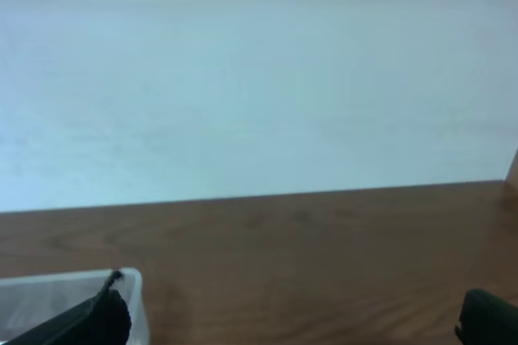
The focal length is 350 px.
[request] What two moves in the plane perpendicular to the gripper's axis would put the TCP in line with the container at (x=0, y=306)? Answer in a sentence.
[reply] It's 32.5cm left and 20.5cm down.
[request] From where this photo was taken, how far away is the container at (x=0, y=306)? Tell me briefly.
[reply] 38.3cm from the camera.
